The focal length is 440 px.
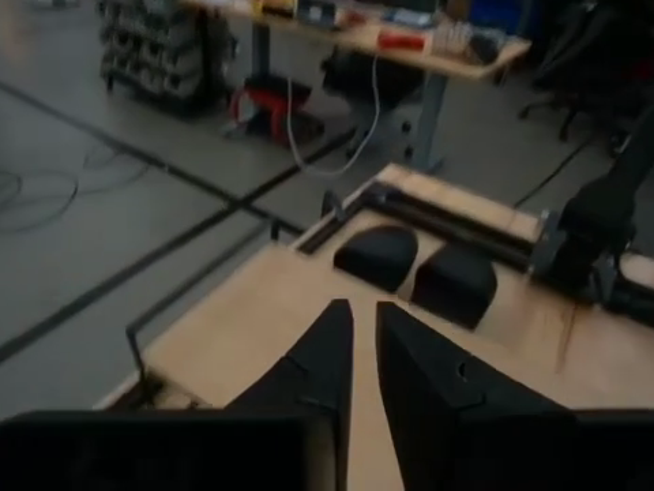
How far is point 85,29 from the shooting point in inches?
173.10

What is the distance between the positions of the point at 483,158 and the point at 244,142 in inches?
62.08

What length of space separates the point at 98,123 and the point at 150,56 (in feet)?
1.839

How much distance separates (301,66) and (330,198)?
254.4 centimetres

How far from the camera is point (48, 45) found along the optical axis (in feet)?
13.038

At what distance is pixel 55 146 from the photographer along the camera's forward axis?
2633 mm

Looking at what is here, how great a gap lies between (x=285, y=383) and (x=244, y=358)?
0.337 meters

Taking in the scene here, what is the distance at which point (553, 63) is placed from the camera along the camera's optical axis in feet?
1.318

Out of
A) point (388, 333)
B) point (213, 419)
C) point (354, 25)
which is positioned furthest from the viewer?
point (354, 25)

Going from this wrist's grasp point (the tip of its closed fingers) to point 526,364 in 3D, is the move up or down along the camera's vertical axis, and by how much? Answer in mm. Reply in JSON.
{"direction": "down", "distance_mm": 92}

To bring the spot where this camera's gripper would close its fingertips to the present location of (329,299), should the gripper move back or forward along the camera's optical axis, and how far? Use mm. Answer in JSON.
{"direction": "forward", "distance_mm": 341}

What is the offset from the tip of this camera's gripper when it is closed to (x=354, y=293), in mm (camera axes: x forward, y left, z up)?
(351, -20, -31)

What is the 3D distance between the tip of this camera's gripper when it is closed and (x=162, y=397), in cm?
46.8

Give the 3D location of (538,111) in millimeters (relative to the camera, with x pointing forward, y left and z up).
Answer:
(3664, -1762, 1115)

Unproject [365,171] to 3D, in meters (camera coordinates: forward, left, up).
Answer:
(2.710, -0.237, 0.453)

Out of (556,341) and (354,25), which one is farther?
(354,25)

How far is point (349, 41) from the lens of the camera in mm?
2052

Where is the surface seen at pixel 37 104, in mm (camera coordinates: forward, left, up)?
(3047, 2023, 984)

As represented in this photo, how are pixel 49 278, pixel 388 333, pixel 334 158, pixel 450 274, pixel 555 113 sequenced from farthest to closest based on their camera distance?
pixel 555 113, pixel 334 158, pixel 49 278, pixel 450 274, pixel 388 333

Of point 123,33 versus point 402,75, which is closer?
point 402,75

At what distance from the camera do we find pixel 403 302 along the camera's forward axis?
0.595 meters

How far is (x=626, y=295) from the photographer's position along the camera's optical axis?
684mm

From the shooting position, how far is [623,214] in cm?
59.9

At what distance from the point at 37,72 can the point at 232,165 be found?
2122 millimetres

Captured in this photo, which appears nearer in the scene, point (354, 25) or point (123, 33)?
point (354, 25)

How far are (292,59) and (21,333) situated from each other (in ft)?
7.713

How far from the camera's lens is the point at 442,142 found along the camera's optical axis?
306.4cm
